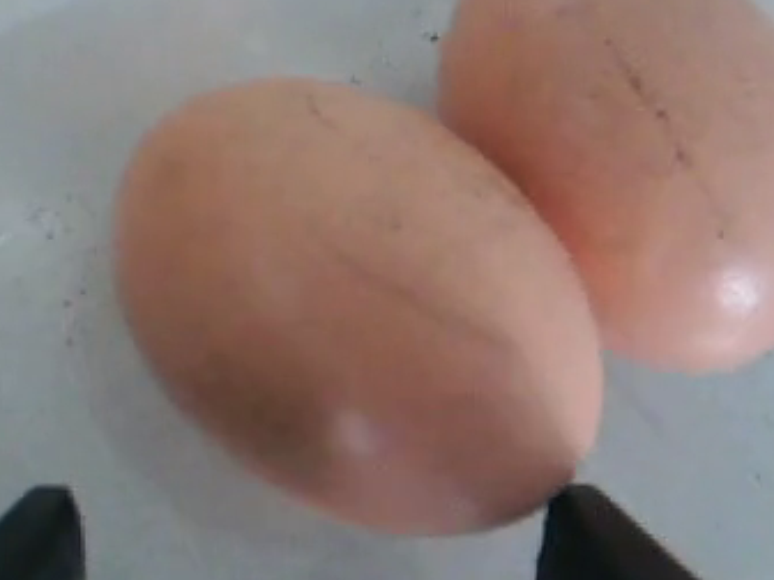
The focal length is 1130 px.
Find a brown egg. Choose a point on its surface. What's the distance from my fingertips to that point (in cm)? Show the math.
Where the fingertips would meet: at (308, 566), depth ≈ 12.0 cm
Brown egg: at (346, 295), depth ≈ 11.0 cm
Forward = object depth − fingertip depth = 11.0 − 12.0 = -1.0 cm
Right of the fingertips ≈ 0.4 cm
Down from the fingertips ≈ -2.9 cm
Distance = √(forward² + right² + down²) = √((-1.0)² + 0.4² + (-2.9)²) = 3.1 cm
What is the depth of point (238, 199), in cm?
11.5
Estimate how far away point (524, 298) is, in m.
0.114
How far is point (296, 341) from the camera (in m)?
0.110
